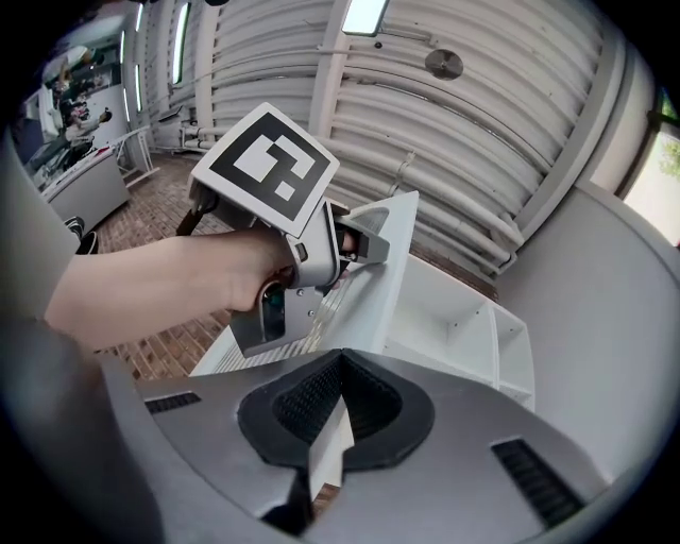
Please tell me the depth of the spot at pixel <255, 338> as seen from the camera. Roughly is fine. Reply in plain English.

It's about 12 cm away.

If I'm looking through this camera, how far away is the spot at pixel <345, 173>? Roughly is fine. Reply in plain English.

I'd say 103 cm.

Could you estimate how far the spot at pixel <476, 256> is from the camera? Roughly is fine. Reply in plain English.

102 cm from the camera.

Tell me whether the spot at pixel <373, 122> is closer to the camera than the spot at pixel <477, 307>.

nope

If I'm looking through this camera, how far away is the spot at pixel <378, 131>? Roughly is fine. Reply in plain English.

It's roughly 104 cm from the lens.

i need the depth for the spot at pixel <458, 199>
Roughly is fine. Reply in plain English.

The spot at pixel <458, 199> sits about 81 cm away.

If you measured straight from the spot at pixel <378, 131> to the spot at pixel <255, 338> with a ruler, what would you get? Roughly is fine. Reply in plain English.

I get 154 cm.

